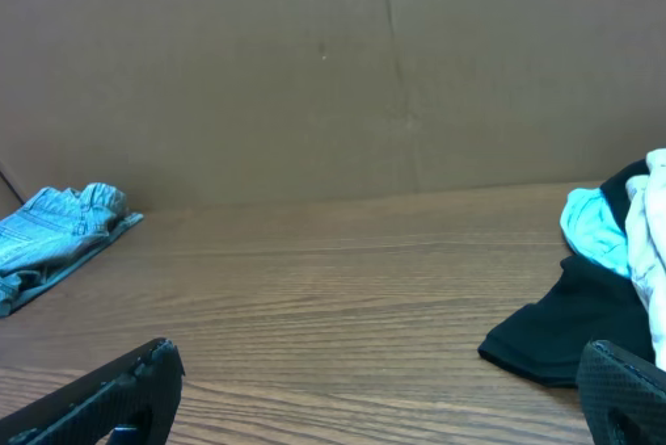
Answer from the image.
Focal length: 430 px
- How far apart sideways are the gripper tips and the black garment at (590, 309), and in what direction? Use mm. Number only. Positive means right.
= +171
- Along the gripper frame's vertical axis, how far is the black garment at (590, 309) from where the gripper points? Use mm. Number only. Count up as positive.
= -147
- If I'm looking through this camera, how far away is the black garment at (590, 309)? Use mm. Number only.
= 344
